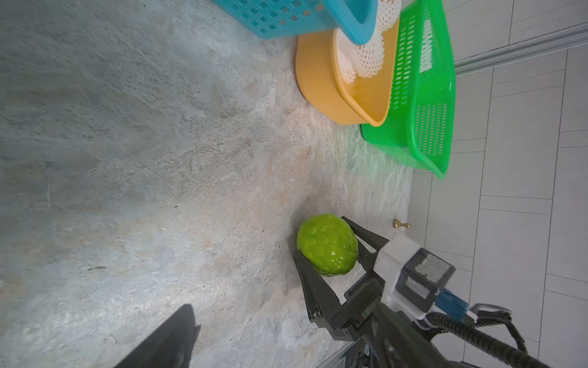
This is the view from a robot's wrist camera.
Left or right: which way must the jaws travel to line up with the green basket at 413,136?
Right.
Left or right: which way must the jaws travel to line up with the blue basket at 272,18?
Left.
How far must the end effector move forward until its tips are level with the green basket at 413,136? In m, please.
0.24 metres.
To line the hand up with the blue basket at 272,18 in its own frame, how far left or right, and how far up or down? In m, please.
Left 0.01 metres; up 0.13 metres.
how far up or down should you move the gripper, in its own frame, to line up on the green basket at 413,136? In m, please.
Up 0.02 metres.
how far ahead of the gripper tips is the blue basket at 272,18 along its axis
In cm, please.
15 centimetres.
